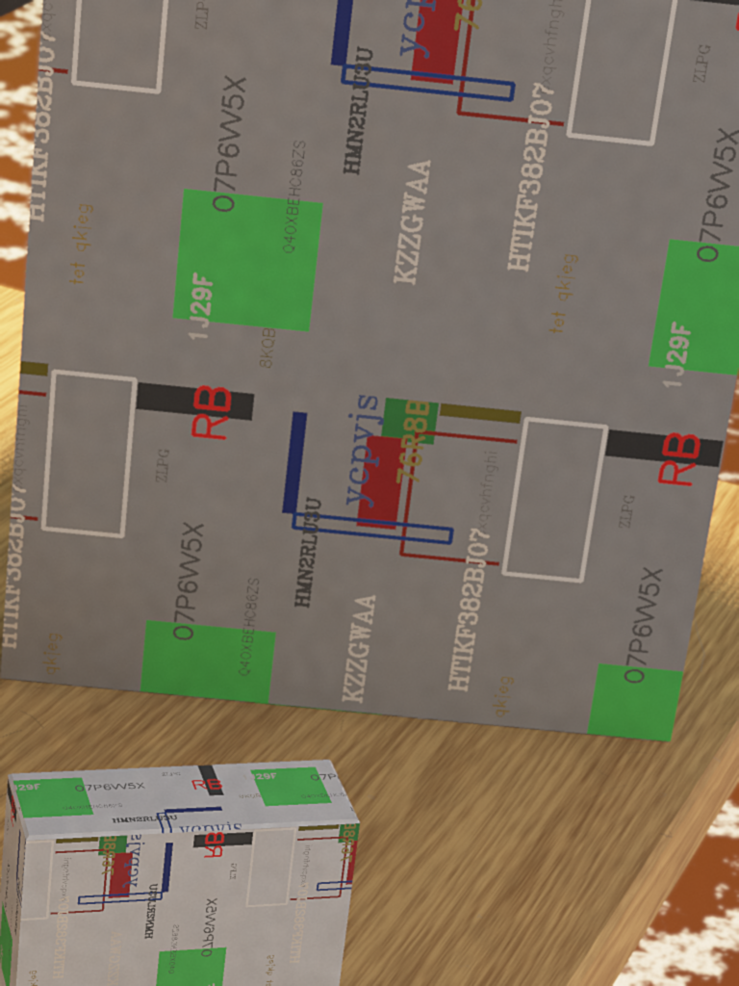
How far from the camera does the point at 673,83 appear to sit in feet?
2.539

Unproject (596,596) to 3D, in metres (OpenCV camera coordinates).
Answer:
(0.068, 0.031, 0.843)

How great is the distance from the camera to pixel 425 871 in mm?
785

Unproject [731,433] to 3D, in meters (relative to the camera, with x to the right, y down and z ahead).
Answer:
(0.339, -0.055, 2.628)

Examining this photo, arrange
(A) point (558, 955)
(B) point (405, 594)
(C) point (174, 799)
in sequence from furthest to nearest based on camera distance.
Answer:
1. (B) point (405, 594)
2. (A) point (558, 955)
3. (C) point (174, 799)

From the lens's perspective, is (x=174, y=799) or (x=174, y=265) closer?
(x=174, y=799)

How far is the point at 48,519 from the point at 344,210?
13.1 centimetres

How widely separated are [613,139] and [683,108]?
0.83 inches

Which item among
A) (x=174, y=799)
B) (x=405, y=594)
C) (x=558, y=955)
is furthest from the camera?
(x=405, y=594)

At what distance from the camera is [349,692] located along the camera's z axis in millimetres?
857

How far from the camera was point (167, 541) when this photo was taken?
83.4 centimetres

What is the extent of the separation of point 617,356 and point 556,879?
0.150 meters

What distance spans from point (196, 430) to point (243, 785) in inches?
6.44

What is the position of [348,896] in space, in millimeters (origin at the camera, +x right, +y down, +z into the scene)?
(-5, 98, 684)

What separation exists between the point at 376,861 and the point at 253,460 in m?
0.124

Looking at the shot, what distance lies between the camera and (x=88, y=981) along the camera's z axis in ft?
2.213

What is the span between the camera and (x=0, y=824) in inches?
30.82

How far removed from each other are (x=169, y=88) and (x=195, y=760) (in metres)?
0.197

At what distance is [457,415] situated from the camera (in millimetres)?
817

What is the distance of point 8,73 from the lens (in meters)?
3.363

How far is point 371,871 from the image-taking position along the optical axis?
782 millimetres
